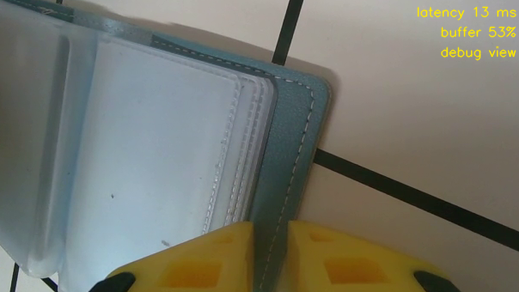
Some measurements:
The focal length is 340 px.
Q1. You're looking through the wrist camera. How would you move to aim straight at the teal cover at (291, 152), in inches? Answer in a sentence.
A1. Correction is 0.2 inches right and 0.9 inches up.

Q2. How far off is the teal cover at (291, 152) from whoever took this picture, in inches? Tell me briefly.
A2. Somewhere near 3.5 inches.

